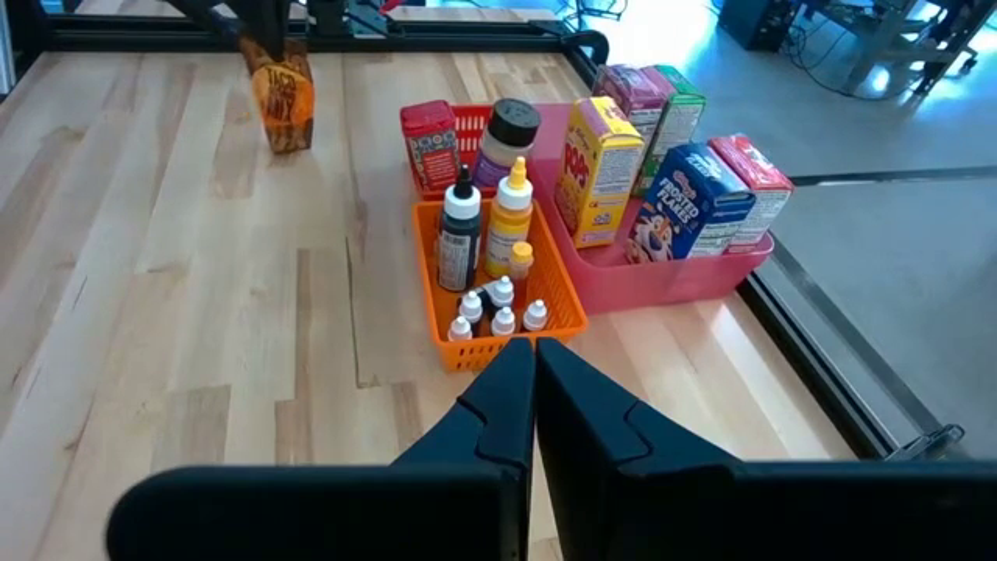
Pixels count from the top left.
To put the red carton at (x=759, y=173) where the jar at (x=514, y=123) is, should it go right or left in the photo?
left
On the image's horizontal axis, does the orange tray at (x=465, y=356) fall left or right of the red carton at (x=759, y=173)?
left
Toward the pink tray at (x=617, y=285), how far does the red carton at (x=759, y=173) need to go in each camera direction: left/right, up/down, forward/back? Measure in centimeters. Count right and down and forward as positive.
-11, 9, 2
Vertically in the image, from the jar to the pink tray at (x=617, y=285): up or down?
down
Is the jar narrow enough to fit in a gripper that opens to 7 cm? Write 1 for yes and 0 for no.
1
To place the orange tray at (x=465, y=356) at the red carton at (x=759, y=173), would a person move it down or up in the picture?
up
